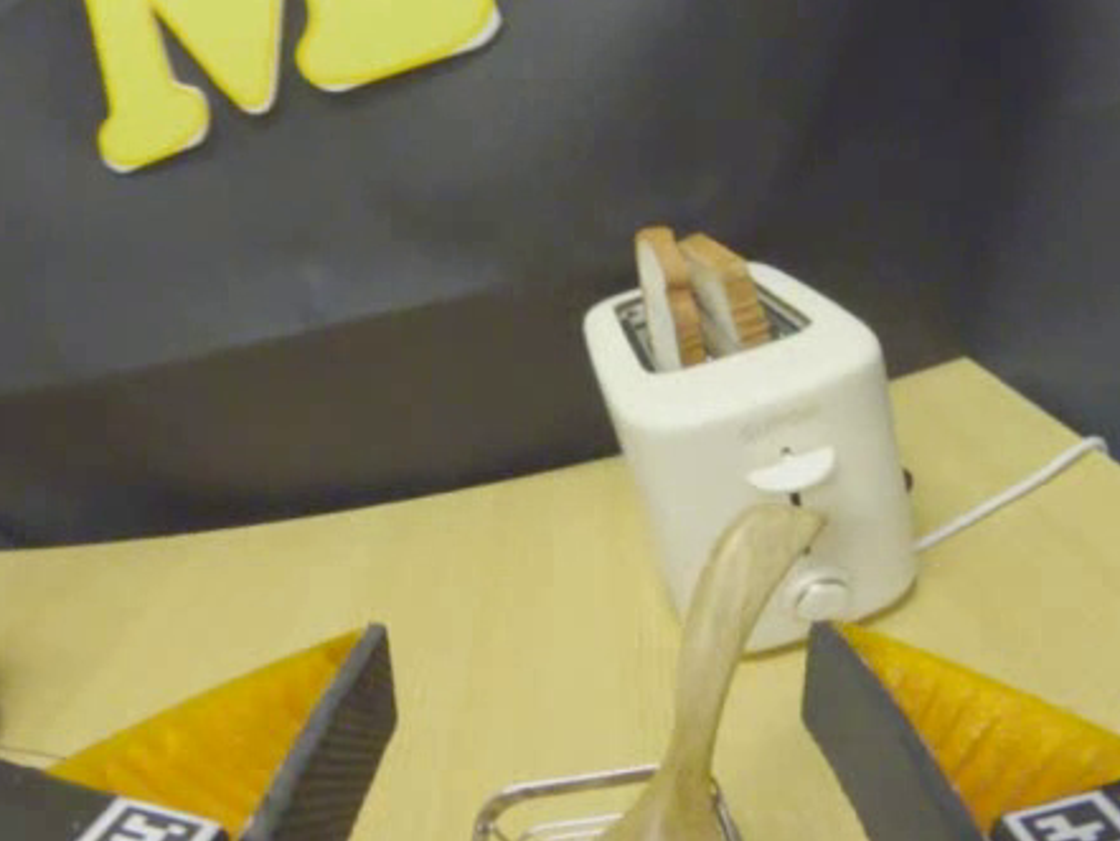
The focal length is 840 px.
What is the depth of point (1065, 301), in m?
0.540
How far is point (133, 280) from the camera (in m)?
0.622
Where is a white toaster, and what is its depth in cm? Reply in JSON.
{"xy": [758, 423], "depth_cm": 33.9}
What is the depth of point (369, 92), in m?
0.543
